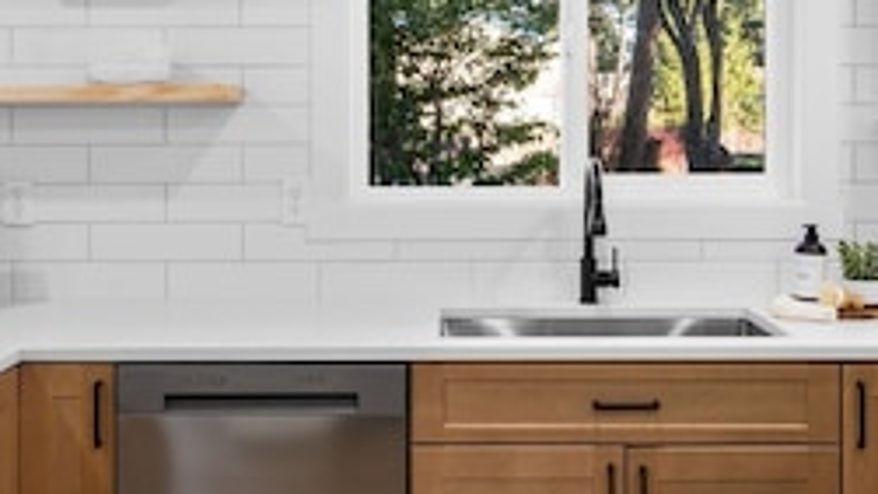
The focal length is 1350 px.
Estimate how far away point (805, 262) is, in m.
3.16
